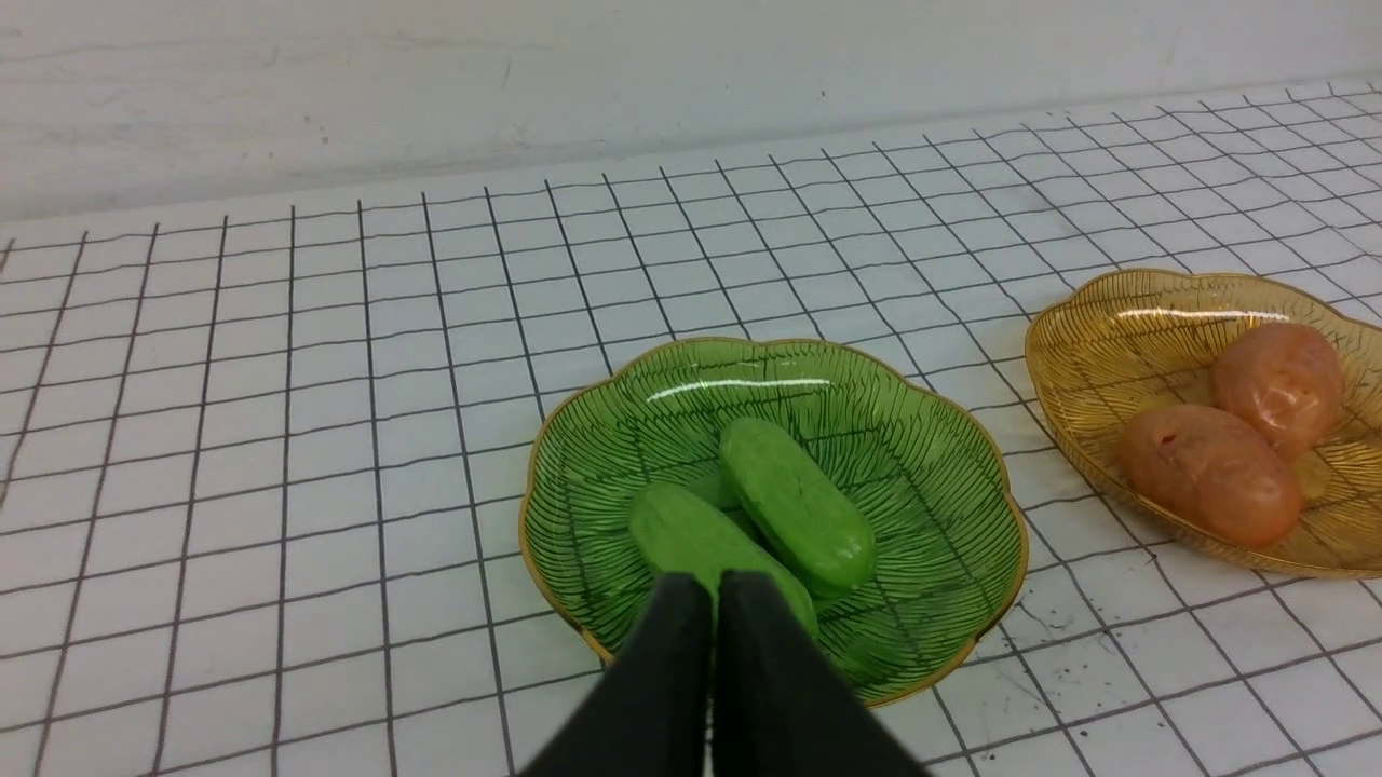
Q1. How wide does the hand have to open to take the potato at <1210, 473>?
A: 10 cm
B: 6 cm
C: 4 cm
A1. B: 6 cm

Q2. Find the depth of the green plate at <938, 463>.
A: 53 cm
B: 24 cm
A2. A: 53 cm

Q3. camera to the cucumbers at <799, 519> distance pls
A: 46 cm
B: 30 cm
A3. A: 46 cm

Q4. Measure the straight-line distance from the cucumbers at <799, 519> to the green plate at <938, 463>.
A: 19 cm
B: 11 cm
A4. B: 11 cm

